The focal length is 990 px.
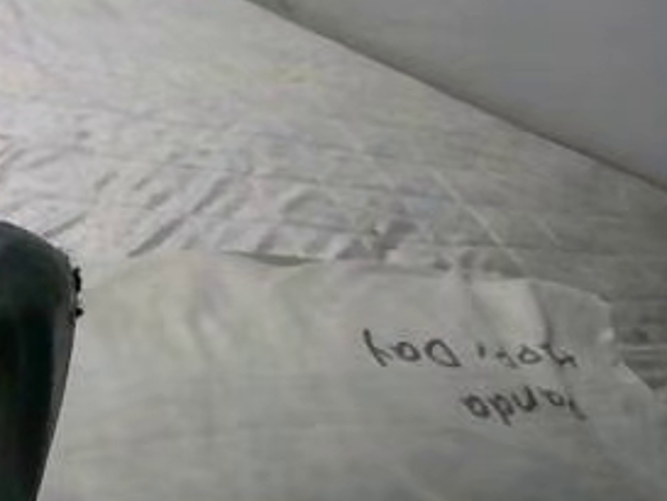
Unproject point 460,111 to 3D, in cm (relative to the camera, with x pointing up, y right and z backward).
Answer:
(20.7, 18.8, -147.9)

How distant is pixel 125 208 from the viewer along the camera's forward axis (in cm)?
92.4

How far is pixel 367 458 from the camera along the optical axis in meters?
0.489

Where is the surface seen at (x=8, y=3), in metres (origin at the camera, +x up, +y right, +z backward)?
(0.312, -0.410, -1.248)

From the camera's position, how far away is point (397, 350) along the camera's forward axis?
0.559 metres

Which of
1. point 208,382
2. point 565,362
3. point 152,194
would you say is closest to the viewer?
point 208,382

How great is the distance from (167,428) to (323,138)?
2.620 ft

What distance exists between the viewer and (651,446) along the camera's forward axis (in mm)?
601

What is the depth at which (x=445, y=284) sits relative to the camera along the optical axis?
2.195 ft

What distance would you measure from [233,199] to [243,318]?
482mm

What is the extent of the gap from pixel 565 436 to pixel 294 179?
0.595 meters

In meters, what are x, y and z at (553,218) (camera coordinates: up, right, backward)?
(0.040, 0.275, -1.251)

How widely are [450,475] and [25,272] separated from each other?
0.440 metres

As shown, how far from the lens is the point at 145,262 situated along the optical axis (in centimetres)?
59.4

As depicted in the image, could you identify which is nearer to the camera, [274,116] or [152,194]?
[152,194]

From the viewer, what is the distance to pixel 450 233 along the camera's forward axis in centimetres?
112.2

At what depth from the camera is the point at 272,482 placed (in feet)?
1.498

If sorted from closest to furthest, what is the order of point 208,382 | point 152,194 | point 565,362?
point 208,382
point 565,362
point 152,194

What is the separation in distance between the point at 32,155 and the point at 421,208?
438mm

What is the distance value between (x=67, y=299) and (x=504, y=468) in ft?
1.501

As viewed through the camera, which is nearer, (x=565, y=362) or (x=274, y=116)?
(x=565, y=362)

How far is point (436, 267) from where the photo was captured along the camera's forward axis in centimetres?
104.5
